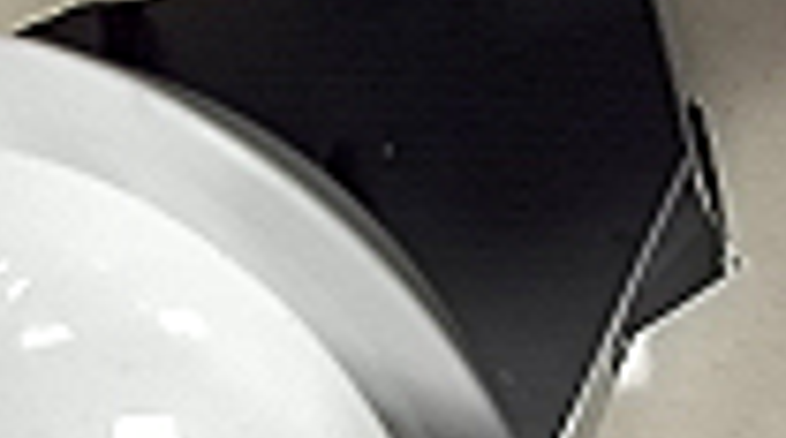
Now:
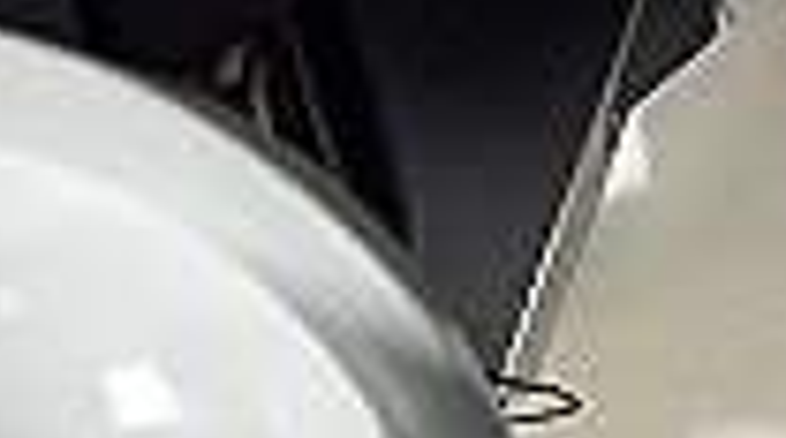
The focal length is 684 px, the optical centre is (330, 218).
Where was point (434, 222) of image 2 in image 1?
hidden
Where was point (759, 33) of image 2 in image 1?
[765, 270]
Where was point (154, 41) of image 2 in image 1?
hidden
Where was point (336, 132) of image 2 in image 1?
hidden
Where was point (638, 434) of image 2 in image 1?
out of view
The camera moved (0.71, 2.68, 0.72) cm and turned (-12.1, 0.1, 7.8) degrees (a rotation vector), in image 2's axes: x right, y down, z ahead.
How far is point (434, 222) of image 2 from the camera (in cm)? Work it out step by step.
Match in image 1: hidden, so can't triangulate
Estimated depth: about 43.0 cm
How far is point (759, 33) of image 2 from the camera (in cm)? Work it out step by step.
Match in image 1: (765, 270)
Lens distortion: small
Without the rotation = (765, 270) rotated by (12.1, -0.1, -7.8) degrees = (763, 65)
Parallax in y = 65 - 33 = 32 px
Pixels from centre = 65 - 218 = -153 px
Depth = (focal length * move down - pixels from centre * move ahead) / parallax = (684 * 2.68 - (-153) * 0.72) / 32 = (1833.12 - (-110.16)) / 32 = 1943.28 / 32 = 60.7 cm
